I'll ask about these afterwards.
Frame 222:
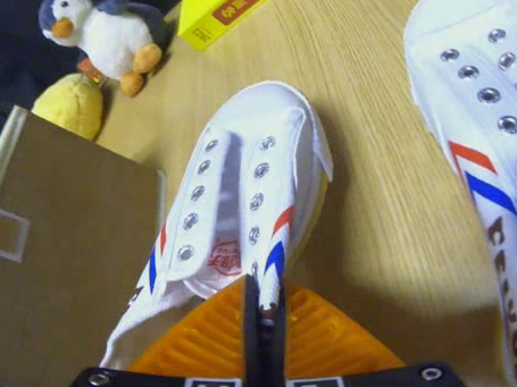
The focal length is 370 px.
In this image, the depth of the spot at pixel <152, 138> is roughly 45.3cm.
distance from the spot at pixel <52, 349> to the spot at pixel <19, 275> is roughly 6.4cm
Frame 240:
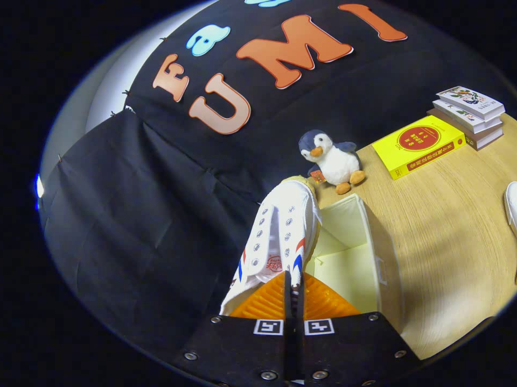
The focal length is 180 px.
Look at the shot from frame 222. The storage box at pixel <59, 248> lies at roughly 25.6cm from the camera.
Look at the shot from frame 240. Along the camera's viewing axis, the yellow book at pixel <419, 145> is 31.6cm out.
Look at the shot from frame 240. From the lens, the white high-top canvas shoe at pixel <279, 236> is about 16.5cm away.
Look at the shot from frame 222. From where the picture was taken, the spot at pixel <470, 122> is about 13.1cm away.
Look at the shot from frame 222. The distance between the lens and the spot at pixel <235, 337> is 10.7cm.
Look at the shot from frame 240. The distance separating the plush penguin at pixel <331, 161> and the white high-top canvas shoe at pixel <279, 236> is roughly 40.6cm.
